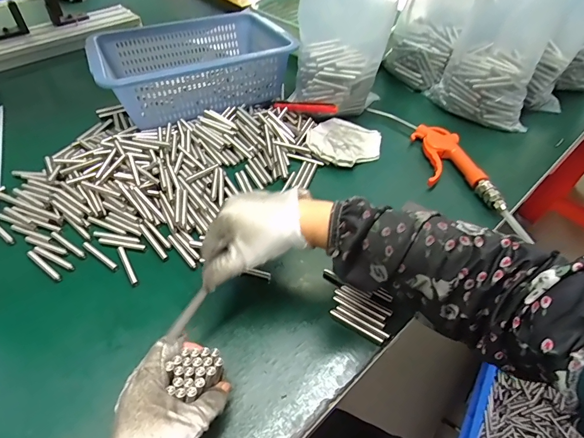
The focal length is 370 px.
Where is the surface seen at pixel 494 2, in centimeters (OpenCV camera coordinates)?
(28.7, -30.8, 52.0)

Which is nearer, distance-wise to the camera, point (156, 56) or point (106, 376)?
point (106, 376)

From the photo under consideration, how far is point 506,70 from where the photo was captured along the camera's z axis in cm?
58.7

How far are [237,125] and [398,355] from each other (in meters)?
0.735

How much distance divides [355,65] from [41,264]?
0.497 meters

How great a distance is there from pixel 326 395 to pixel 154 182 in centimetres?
33.4

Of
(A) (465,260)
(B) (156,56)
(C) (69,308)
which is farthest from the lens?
(B) (156,56)

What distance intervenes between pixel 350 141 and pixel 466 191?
7.40 inches

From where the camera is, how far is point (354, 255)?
0.304m

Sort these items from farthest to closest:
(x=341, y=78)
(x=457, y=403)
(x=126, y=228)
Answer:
1. (x=457, y=403)
2. (x=341, y=78)
3. (x=126, y=228)

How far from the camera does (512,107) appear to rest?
23.82 inches

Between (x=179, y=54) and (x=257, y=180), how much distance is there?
0.386 m

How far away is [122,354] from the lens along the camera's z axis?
353 mm

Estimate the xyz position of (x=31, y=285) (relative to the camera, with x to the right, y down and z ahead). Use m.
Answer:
(-0.285, 0.073, 0.401)

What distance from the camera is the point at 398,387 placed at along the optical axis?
950 millimetres

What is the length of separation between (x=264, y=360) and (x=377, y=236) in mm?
162

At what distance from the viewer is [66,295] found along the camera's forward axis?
39.5 centimetres

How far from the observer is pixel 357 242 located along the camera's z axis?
30.0 centimetres

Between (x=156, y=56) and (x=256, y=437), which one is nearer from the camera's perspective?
(x=256, y=437)

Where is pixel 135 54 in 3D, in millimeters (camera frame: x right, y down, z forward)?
(-292, -305, 682)

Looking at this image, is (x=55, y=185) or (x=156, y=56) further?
(x=156, y=56)

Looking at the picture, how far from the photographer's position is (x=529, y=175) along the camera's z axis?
69.6 centimetres

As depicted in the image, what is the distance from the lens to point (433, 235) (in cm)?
29.6
